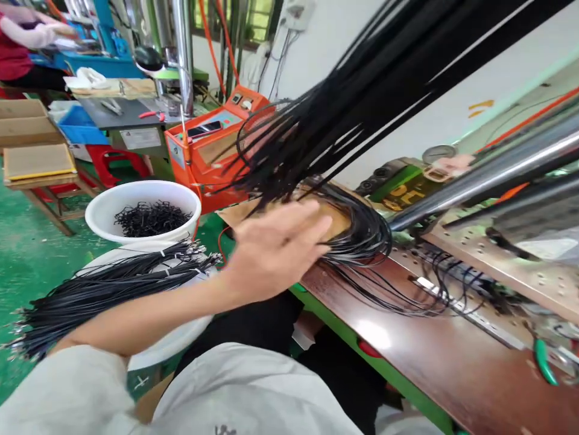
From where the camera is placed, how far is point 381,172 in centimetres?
61.7

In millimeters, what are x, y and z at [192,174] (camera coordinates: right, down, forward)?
(-458, -271, 828)

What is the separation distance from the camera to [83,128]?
0.860 meters

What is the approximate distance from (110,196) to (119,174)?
92.2 centimetres

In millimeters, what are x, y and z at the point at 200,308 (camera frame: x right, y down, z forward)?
(-89, 122, 176)

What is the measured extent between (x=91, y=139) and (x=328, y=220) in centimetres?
159.3

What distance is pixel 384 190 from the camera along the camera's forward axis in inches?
27.09

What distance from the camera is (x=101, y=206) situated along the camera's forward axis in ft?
2.334

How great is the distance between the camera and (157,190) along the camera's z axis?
964 millimetres

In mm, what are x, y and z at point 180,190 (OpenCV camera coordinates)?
(-640, -216, 1015)

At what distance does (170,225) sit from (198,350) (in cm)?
73.3

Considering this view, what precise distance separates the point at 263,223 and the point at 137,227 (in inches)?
38.58

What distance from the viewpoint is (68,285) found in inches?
17.62

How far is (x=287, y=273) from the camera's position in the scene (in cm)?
17.3

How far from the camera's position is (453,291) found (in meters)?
0.509

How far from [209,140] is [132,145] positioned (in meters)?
0.347

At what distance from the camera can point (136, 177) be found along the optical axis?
143.3 centimetres
